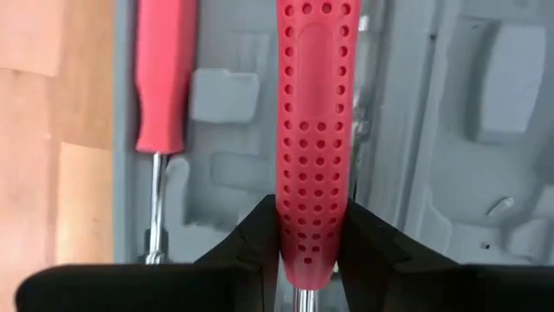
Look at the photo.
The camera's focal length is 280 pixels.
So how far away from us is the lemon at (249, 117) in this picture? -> not found
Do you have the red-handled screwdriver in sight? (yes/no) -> yes
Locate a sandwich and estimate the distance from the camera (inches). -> can't see any sandwich
